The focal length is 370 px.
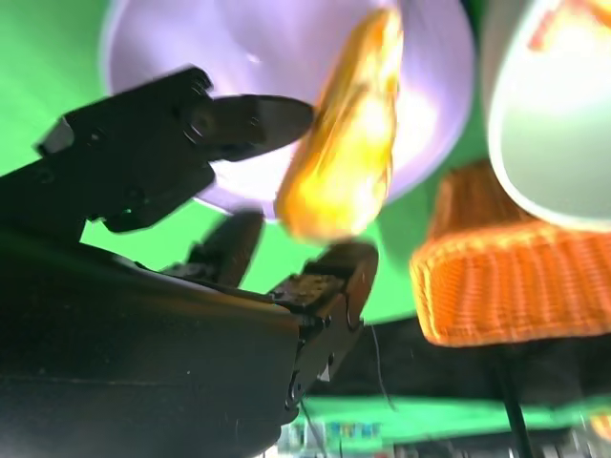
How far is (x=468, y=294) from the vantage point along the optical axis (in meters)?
0.37

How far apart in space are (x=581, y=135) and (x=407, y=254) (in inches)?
7.40

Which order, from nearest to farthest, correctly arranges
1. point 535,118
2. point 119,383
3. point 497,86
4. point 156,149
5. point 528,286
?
1. point 119,383
2. point 156,149
3. point 497,86
4. point 535,118
5. point 528,286

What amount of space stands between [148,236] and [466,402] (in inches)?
25.84

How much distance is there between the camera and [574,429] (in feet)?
2.56

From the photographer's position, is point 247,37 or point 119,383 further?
point 247,37

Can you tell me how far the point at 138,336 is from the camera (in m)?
0.05

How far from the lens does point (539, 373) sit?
2.295 ft

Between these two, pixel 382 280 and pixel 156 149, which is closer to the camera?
pixel 156 149

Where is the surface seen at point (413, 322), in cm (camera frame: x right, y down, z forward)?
(22.1, 20.2, 79.4)

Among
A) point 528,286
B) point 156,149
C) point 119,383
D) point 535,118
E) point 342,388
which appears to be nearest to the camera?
point 119,383

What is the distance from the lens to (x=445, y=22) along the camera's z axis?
0.18 m

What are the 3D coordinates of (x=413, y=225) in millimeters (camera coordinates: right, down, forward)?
(92, -2, 332)

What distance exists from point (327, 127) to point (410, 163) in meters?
0.16

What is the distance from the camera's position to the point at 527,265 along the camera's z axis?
0.36 metres

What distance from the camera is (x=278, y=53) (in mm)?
191

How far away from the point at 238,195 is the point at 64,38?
13.9cm

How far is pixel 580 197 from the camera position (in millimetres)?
196

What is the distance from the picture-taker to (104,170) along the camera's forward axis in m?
0.07

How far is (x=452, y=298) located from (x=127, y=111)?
1.157 ft

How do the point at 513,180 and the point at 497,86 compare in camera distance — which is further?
the point at 513,180

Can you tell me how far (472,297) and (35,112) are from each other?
0.38m

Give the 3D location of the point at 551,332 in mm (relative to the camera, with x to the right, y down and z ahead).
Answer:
(220, 96, 335)
